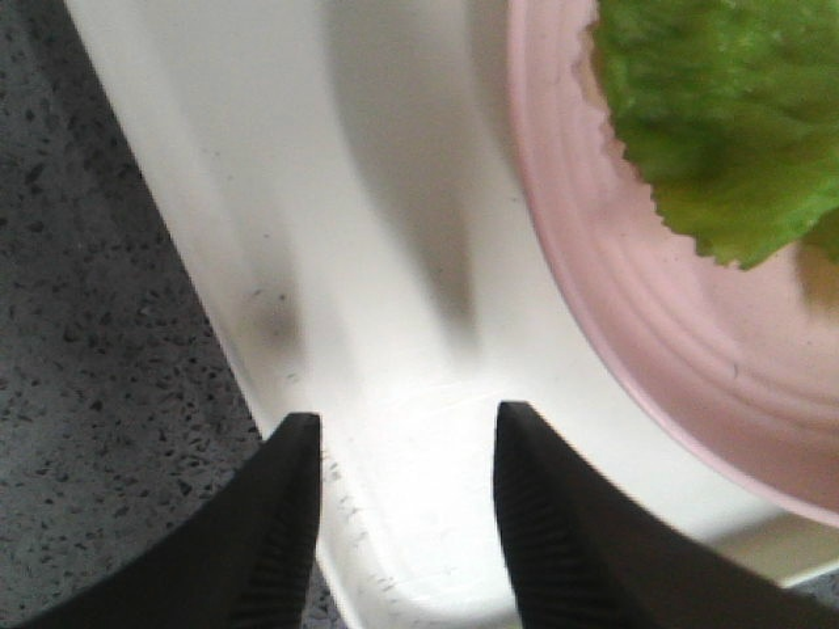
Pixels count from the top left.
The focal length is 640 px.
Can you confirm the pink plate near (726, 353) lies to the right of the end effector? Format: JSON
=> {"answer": true}
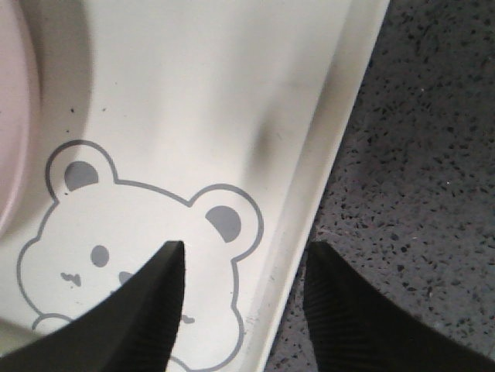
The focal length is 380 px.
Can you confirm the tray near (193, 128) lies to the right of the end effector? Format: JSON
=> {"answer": false}
